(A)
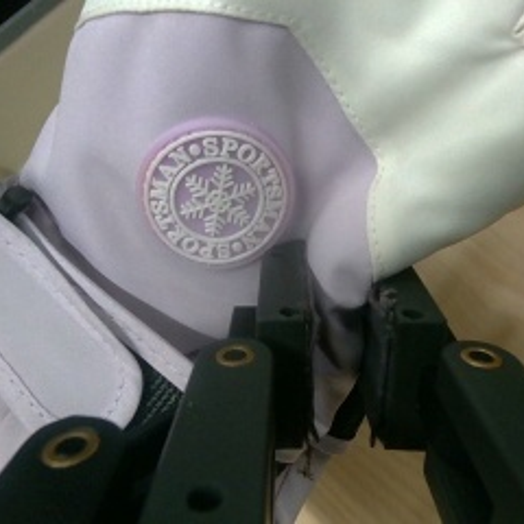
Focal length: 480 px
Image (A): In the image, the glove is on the right.
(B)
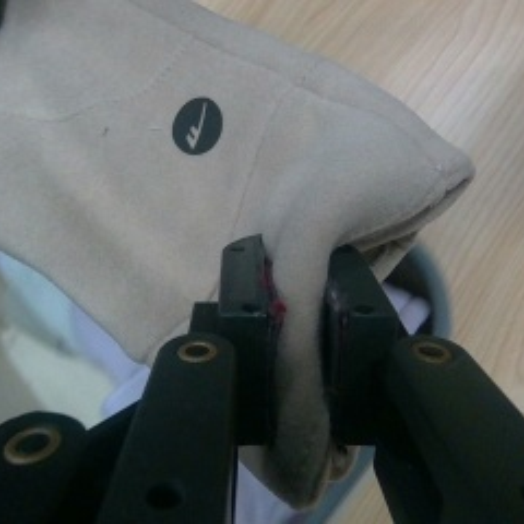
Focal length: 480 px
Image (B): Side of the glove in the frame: left.
